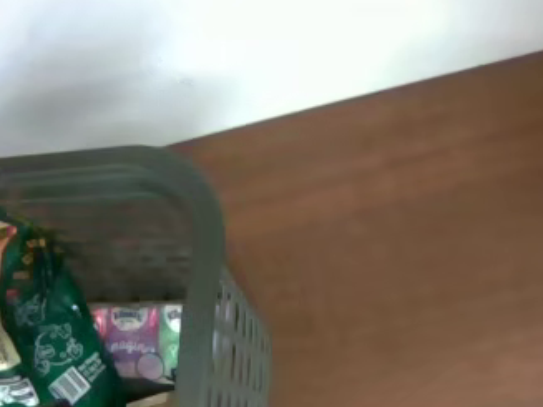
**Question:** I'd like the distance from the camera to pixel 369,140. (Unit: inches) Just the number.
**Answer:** 25.0

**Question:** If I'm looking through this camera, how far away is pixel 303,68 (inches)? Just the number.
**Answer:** 24.3

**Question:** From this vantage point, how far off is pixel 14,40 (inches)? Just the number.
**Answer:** 21.6

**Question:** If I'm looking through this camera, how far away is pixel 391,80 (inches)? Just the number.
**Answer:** 25.6

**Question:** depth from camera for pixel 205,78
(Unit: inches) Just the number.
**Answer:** 24.3

